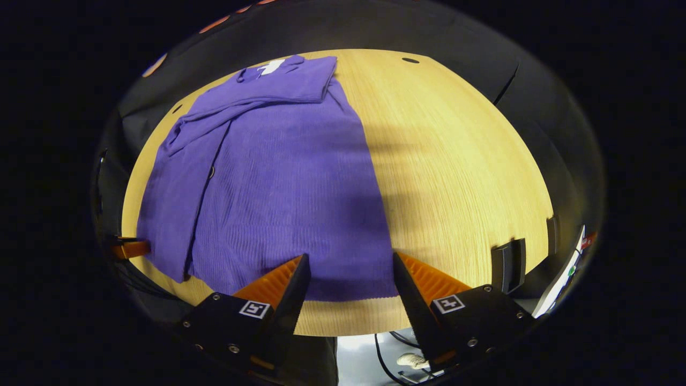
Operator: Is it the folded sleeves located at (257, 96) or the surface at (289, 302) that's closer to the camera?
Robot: The surface at (289, 302).
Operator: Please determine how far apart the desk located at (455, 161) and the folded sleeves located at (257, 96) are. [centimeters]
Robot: 29 cm.
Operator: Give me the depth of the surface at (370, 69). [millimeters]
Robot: 261 mm.
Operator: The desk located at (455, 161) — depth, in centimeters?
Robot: 17 cm.
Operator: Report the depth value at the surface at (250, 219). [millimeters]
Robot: 143 mm.
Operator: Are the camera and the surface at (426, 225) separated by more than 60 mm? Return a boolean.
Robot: True
